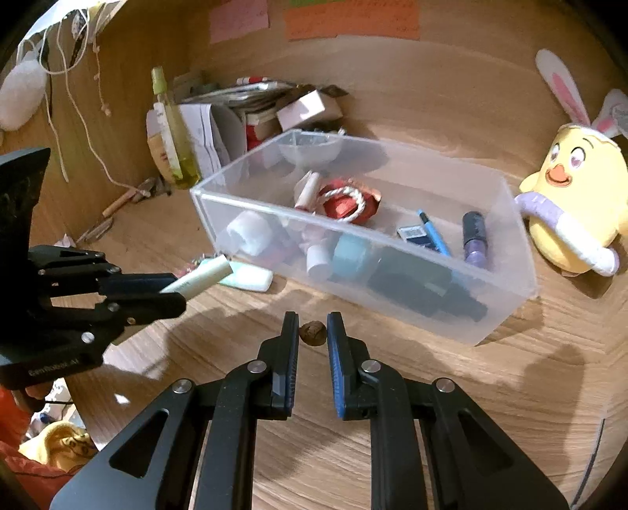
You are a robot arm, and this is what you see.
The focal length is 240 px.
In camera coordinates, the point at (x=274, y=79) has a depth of 33.3 cm.
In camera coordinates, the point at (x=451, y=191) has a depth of 22.2 cm.
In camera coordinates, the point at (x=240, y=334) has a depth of 17.3 cm.
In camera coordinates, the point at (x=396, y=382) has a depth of 6.9 cm.
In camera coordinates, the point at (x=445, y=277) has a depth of 11.7 cm.
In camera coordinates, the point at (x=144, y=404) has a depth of 12.9 cm.
